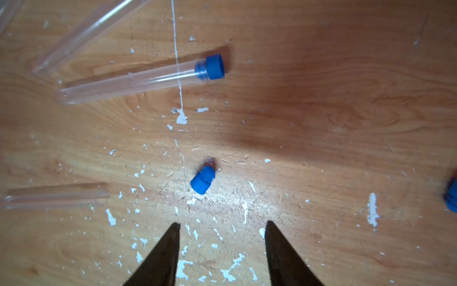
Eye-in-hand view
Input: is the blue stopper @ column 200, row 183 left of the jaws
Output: yes
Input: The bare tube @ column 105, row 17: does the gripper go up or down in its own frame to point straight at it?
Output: up
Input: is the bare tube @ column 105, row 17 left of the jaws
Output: yes
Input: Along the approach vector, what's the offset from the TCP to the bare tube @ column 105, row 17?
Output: 4.1 inches
